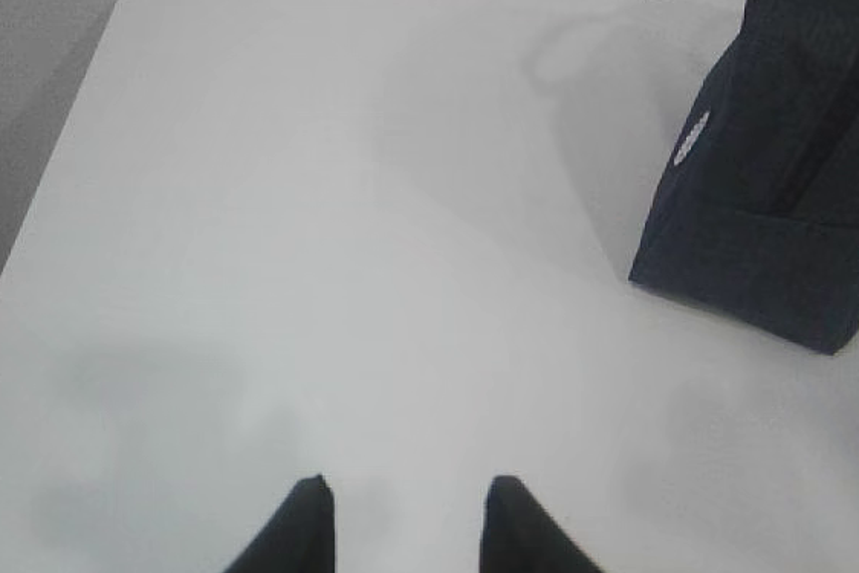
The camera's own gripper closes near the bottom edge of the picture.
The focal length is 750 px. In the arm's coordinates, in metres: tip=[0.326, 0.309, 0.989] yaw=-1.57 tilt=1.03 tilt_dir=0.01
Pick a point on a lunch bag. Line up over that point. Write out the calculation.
Lunch bag: pixel (775, 174)
Where the gripper would land: below the picture
Offset right in the picture ≈ 0.134 m
Offset up in the picture ≈ 0.171 m
Picture right, in the arm's axes = (cos(yaw), sin(yaw)) = (cos(-1.57), sin(-1.57)) = (0.001, -1.000)
Picture up, in the arm's axes = (-sin(yaw), cos(yaw)) = (1.000, 0.001)
Move = offset right × picture right + offset up × picture up = 0.134 × (0.001, -1.000) + 0.171 × (1.000, 0.001) = (0.171, -0.134) m
Goal = tip + move = (0.326, 0.309) + (0.171, -0.134) = (0.497, 0.175) m
Length of the move = √(0.171² + (-0.134)²) = 0.217 m
Already lined up (within 0.02 m)? 0.217 ≥ 0.02, so no
